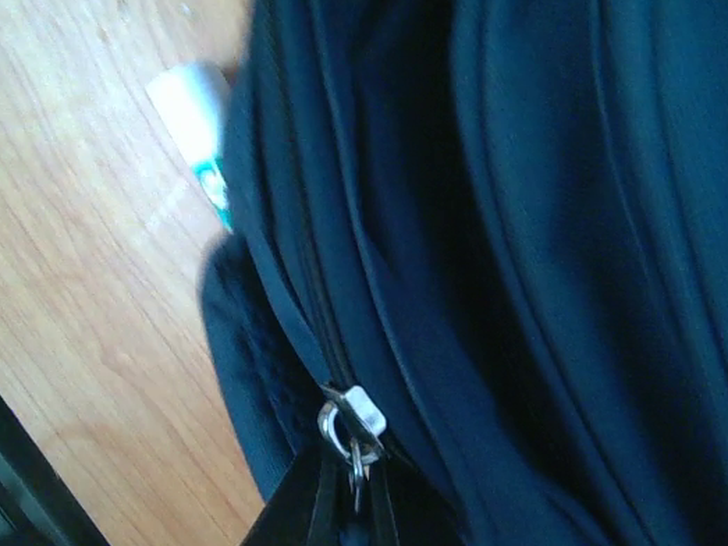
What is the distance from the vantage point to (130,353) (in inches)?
7.11

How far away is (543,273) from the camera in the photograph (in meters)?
0.100

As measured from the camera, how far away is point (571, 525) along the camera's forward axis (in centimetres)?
10.0

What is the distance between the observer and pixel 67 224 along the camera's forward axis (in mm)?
168

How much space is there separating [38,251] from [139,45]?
0.075 metres

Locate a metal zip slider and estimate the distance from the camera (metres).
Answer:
(352,422), 0.086 metres

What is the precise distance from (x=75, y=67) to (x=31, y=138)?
27mm

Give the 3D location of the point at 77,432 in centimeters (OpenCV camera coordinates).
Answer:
(-10.4, 5.8, 19.3)

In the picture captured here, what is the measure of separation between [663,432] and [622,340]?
0.059 feet

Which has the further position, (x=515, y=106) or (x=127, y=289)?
(x=127, y=289)

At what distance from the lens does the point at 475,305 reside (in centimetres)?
10.7

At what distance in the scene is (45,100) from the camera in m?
0.157

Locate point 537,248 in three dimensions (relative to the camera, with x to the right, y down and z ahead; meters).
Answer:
(0.032, -0.004, 0.100)

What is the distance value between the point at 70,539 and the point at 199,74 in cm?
18.8

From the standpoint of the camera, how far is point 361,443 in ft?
0.280

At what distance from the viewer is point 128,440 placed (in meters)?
0.192

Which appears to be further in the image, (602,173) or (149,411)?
(149,411)
